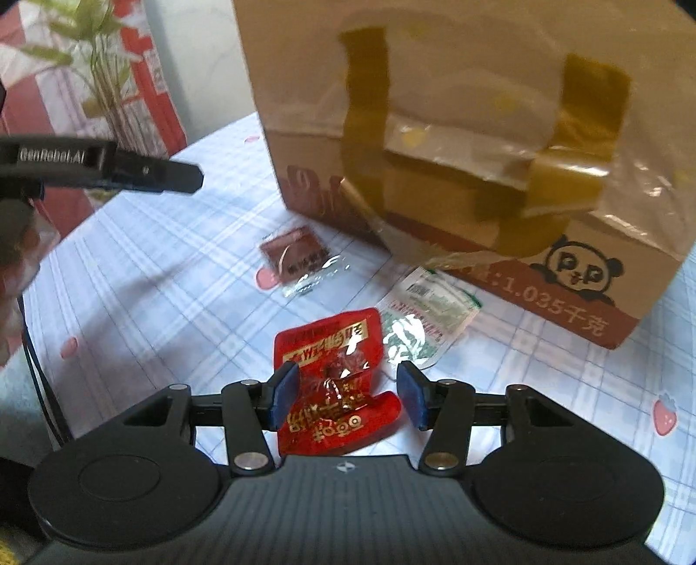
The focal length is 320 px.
Please tell me the depth of point (575, 122) as seen from the camera.
9.6 centimeters.
Find the real distance, not the image one, between point (241, 180) and point (143, 383).
The distance is about 25.5 centimeters.
Point (143, 383) or point (171, 84), which one's closer?
Point (143, 383) is closer.
Point (550, 274) closer than point (153, 61)? True or false?
True
